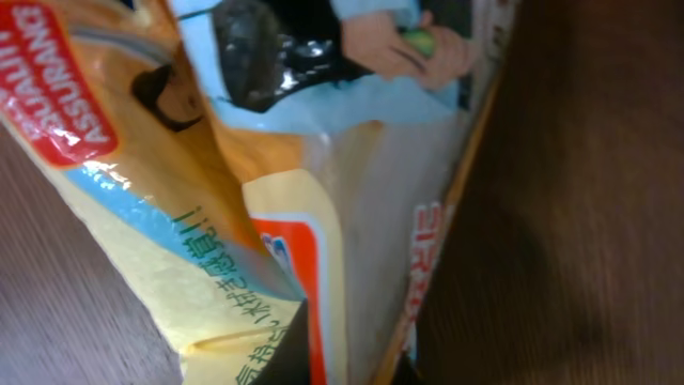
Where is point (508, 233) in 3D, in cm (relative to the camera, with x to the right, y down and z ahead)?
(5.5, 1.4, 11.2)

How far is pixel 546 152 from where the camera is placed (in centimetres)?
10.6

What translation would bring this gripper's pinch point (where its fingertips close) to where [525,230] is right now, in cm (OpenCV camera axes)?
(6.1, -2.2, 1.7)

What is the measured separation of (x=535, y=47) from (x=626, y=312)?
0.096 metres

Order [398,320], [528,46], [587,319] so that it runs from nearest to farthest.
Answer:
[398,320] < [528,46] < [587,319]

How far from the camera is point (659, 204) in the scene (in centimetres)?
10.9

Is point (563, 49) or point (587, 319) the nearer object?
point (563, 49)

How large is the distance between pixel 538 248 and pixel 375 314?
0.076 m

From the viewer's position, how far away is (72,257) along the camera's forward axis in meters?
0.117

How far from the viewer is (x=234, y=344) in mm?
109

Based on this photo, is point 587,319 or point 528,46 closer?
point 528,46

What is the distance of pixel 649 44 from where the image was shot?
0.321ft

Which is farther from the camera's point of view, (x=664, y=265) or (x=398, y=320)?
(x=664, y=265)

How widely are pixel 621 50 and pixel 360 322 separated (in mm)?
106

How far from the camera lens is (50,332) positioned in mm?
124

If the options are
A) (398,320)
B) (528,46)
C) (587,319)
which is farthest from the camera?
(587,319)

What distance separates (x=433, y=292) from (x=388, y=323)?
57mm

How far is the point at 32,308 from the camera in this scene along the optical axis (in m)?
0.122

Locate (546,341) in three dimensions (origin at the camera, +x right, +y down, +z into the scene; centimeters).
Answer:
(7.4, 5.3, 12.2)

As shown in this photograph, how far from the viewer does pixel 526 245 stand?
0.113m

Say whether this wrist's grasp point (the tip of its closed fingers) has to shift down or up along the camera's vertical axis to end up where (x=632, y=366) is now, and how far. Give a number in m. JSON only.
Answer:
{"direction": "down", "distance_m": 0.028}

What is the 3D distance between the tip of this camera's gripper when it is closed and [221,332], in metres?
0.040

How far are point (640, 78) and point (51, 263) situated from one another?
0.196m

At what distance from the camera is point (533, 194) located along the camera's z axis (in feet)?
0.358

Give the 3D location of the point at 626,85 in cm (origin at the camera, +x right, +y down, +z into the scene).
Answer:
(8.4, -3.1, 10.1)

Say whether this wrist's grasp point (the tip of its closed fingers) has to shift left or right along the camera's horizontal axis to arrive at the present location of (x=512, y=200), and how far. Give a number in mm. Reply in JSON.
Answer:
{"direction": "right", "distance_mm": 55}
